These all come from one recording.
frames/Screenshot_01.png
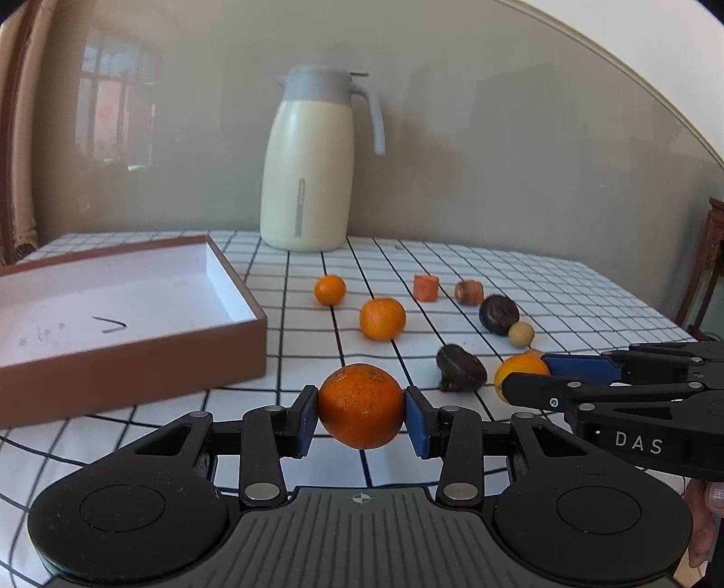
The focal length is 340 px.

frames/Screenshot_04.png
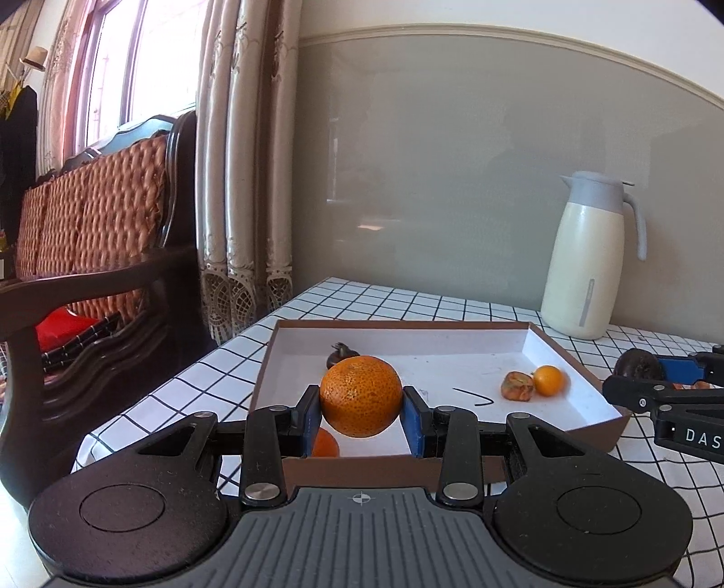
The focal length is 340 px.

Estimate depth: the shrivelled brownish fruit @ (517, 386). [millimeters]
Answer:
Roughly 322 mm
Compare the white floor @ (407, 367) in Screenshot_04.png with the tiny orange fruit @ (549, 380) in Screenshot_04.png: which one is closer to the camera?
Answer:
The tiny orange fruit
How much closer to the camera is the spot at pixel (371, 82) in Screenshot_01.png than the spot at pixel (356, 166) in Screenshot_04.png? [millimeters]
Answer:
164 mm
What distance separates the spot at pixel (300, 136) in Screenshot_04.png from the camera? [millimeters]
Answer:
Roughly 668 mm
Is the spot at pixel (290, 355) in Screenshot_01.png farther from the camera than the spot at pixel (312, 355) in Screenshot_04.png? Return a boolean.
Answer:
False
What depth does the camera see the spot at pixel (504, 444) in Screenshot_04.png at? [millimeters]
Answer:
Roughly 88 mm
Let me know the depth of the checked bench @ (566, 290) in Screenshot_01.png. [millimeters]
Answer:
Roughly 494 mm
